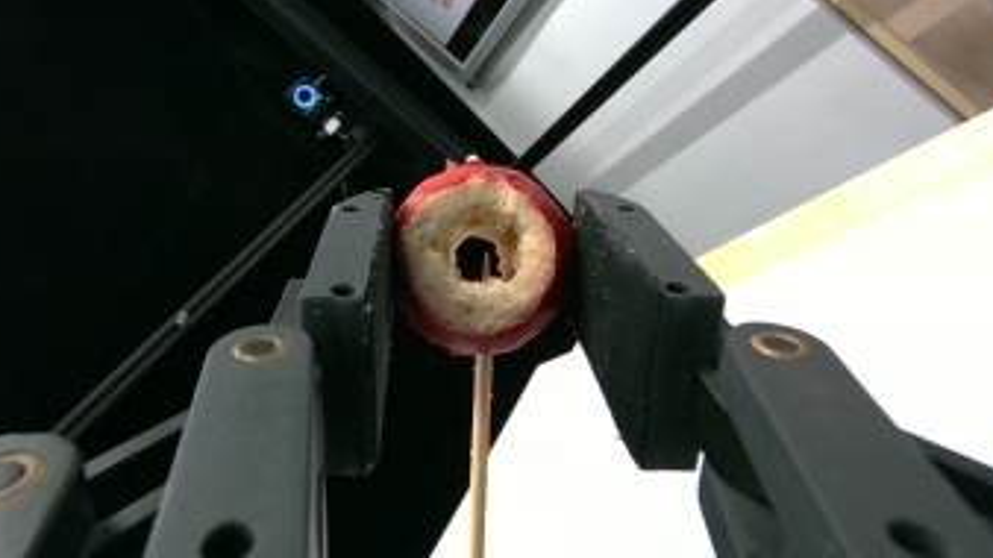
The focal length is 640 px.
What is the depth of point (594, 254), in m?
0.089
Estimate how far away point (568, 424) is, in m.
0.495
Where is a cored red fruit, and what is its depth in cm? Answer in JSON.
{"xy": [480, 218], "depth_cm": 9.4}
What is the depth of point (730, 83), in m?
1.429
